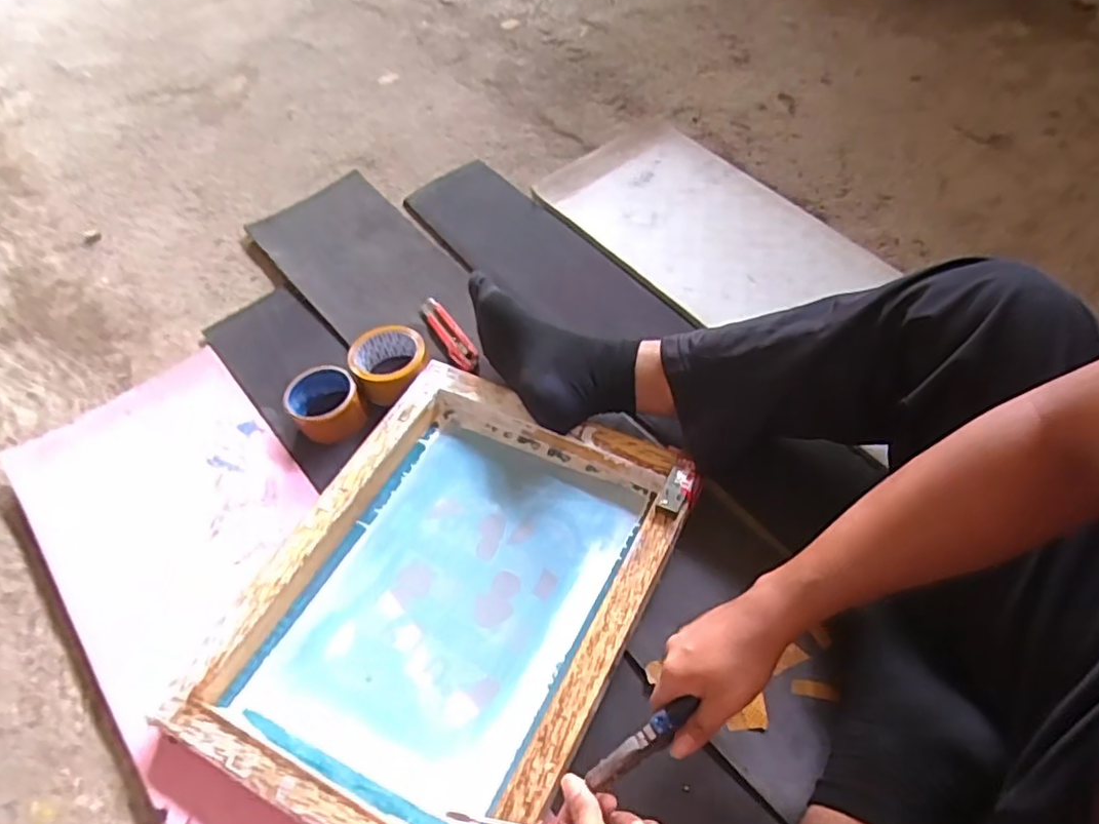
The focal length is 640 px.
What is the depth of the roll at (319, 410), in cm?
79.4
